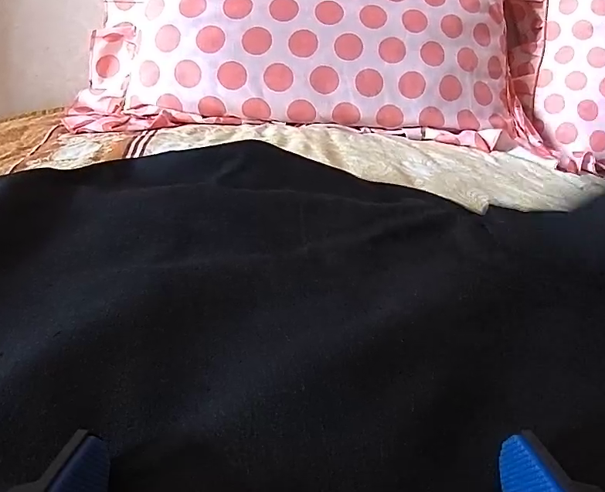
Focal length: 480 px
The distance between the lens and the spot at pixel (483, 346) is 15.5 cm.
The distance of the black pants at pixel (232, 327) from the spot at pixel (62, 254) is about 8.3 cm.
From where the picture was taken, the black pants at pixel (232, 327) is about 15.0 cm away.
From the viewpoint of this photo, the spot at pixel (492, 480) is 10.6 cm away.
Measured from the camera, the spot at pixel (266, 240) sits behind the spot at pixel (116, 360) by 7.4 cm.
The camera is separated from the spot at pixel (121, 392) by 11.7 cm.
